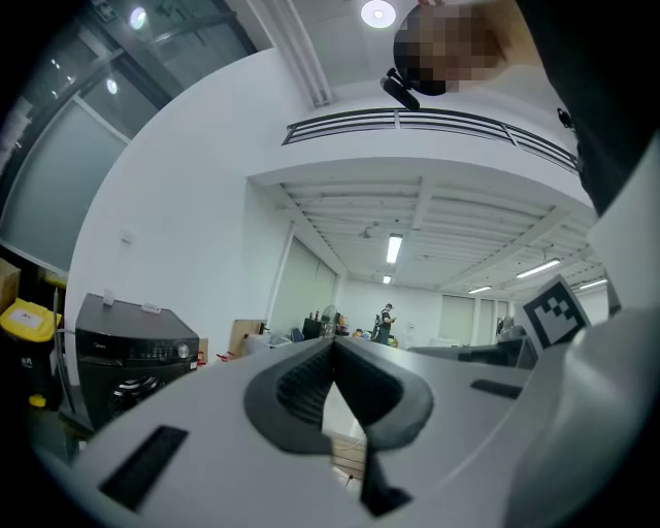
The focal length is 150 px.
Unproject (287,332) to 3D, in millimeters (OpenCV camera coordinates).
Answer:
(-928, 1480, 3062)

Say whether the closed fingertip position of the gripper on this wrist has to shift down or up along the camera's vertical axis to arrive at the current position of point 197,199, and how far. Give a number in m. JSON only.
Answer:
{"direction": "up", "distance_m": 0.630}

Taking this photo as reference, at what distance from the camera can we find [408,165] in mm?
1085

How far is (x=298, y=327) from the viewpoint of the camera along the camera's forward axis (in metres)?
3.518

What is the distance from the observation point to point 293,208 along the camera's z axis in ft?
8.005

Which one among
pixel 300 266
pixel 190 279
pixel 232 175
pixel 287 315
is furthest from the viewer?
pixel 300 266

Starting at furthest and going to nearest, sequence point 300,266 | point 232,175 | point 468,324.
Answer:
point 468,324 → point 300,266 → point 232,175

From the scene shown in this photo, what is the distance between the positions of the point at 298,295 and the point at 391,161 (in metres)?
3.042

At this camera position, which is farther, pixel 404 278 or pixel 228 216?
pixel 404 278

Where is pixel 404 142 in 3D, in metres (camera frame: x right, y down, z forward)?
(0.615, -1.005, 1.050)

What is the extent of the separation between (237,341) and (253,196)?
185.0 centimetres

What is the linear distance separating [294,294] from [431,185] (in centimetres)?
300.4

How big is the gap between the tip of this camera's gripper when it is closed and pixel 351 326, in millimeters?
6417

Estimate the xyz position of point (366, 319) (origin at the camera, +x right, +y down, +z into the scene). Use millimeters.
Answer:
(1403, 2264, 5930)

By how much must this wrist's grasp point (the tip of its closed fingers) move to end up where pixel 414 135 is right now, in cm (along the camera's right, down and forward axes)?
(71.1, -115.9, 93.3)

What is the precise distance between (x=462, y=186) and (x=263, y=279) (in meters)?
2.745

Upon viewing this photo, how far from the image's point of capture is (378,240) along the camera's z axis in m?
3.086

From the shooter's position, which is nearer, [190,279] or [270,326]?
[190,279]

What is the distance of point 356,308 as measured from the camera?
6130 mm

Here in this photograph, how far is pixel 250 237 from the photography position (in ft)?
5.919

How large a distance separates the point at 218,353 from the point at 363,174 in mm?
2539

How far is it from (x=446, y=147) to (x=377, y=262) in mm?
3673

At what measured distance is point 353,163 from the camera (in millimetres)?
1211

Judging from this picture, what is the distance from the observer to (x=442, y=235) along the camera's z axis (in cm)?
228.5

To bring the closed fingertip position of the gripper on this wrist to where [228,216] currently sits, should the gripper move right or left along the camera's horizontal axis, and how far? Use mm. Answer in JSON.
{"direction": "left", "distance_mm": 1114}

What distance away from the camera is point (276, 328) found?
271.3 centimetres

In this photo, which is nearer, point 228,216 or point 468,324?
point 228,216
